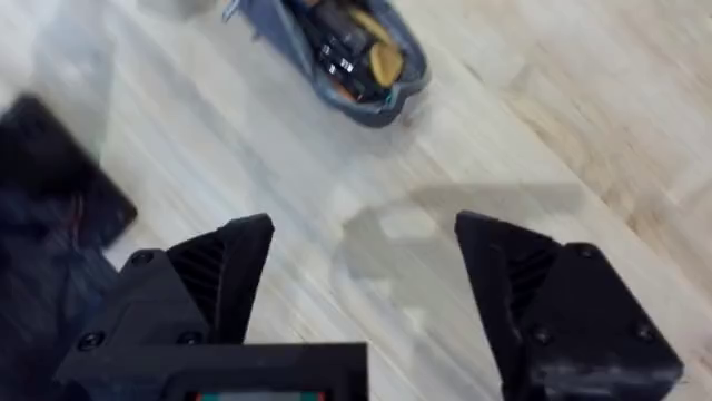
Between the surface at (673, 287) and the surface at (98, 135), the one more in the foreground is the surface at (673, 287).
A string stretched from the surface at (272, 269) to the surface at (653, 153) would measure 0.415 m.
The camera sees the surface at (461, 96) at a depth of 0.425 m.
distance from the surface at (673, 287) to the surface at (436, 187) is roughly 0.253 m
